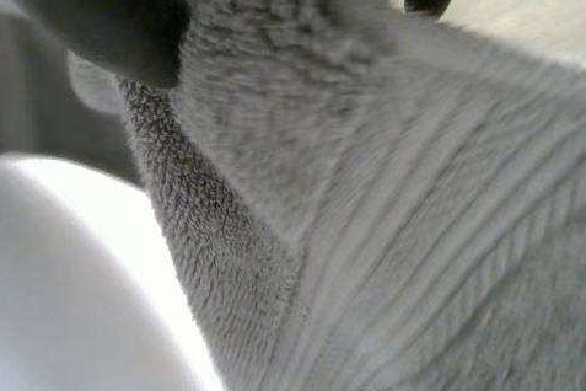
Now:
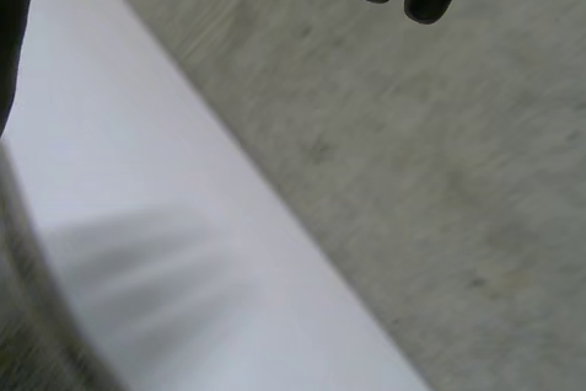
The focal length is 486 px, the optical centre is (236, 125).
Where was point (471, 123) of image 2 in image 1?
out of view
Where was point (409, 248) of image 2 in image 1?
out of view
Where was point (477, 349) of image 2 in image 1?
out of view
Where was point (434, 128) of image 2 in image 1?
out of view
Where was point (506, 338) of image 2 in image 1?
out of view
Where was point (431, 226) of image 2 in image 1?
out of view
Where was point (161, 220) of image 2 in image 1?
out of view
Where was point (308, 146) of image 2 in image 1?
out of view
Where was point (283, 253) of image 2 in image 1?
out of view
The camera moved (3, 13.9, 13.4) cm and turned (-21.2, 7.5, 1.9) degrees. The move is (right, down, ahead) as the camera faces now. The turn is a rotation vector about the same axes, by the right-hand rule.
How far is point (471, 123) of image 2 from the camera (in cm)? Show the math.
Match in image 1: out of view, so can't triangulate
Depth by eye ≈ 47.6 cm
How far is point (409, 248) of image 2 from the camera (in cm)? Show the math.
Match in image 1: out of view, so can't triangulate
Depth by eye ≈ 49.8 cm
